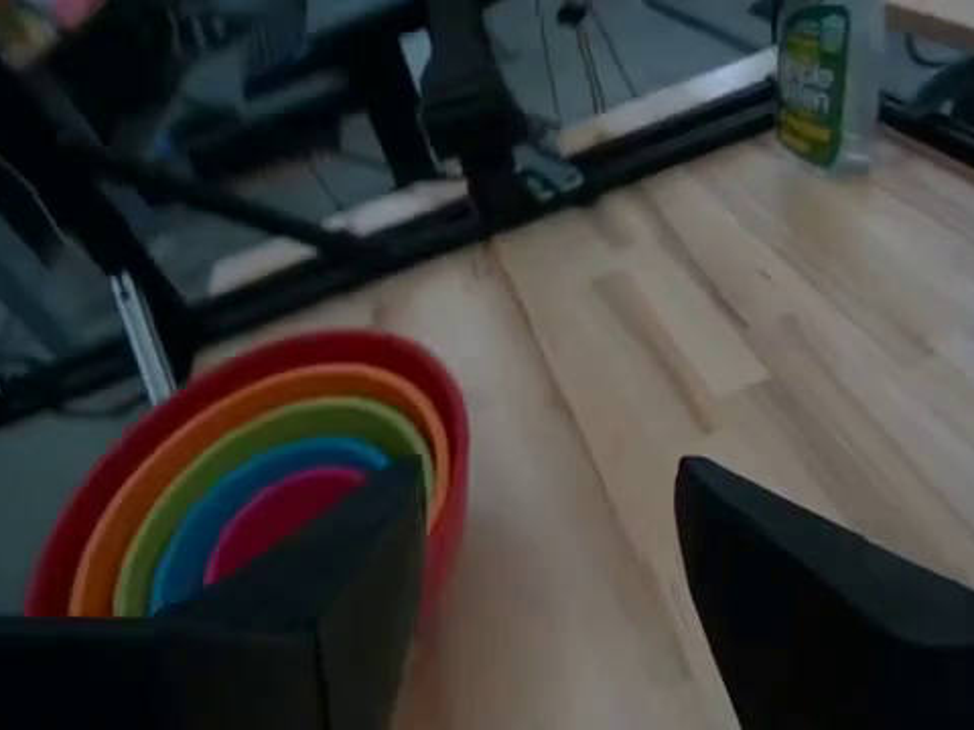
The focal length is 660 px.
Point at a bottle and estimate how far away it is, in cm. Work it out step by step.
Location: (828, 29)
Edges: (780, 86), (879, 86)
Span in pixels = 879 - 780 = 99 px
Actual span ≈ 7.9 cm
Depth = focal length * actual span / span in pixels = 660 * 7.9 / 99 = 52.7 cm
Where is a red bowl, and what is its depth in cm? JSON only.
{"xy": [345, 345], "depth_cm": 44.5}
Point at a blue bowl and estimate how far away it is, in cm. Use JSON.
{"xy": [305, 455], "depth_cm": 42.7}
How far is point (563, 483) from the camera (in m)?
0.438
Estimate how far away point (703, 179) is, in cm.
64.8
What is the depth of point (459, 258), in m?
0.674
